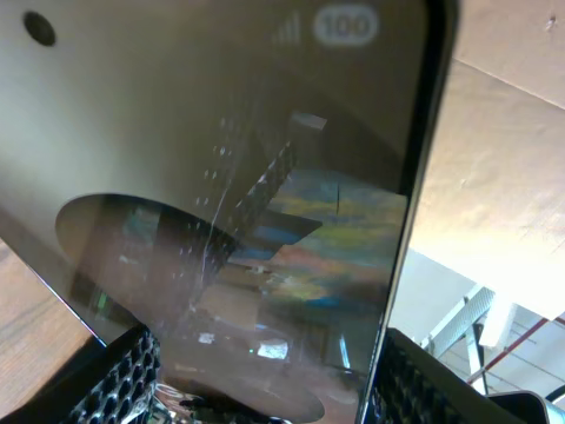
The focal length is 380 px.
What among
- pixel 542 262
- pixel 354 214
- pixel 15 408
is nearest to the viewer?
pixel 354 214

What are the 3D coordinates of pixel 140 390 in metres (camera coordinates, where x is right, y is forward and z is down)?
(-0.032, 0.085, 0.041)

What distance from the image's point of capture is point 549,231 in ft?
2.750

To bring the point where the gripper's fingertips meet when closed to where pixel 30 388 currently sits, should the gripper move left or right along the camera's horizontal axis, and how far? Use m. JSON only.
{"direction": "left", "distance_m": 0.201}

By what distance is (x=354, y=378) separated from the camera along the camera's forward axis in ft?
0.283

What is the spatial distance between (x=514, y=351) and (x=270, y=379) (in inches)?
126.48

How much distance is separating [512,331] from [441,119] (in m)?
2.433

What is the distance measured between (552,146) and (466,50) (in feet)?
0.834

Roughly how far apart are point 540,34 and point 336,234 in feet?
2.699

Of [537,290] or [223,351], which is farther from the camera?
[537,290]

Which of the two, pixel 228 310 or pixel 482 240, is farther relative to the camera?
pixel 482 240

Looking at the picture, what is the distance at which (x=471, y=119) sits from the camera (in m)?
0.786

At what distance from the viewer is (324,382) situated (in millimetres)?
88

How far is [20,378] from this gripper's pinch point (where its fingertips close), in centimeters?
28.0

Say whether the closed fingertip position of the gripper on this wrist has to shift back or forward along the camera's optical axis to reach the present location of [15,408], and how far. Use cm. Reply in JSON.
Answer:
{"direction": "forward", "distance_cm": 19.6}

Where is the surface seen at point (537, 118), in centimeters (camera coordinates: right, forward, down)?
(48.8, 74.8, -18.0)

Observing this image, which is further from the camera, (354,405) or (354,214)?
(354,405)

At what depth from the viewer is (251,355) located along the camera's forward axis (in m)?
0.085

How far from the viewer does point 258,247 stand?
74 millimetres

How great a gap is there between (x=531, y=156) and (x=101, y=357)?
89.8cm

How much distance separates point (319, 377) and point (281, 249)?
3.5 centimetres

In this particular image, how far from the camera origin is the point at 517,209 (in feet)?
2.750

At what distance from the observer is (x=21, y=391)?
289mm

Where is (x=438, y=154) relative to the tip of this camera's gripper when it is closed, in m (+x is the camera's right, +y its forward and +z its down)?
(0.340, 0.742, -0.157)

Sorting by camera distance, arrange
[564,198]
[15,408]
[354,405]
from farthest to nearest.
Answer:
[564,198] > [15,408] > [354,405]

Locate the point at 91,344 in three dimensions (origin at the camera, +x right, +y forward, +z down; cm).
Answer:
(-19.8, 38.4, 13.7)

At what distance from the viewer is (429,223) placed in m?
0.911
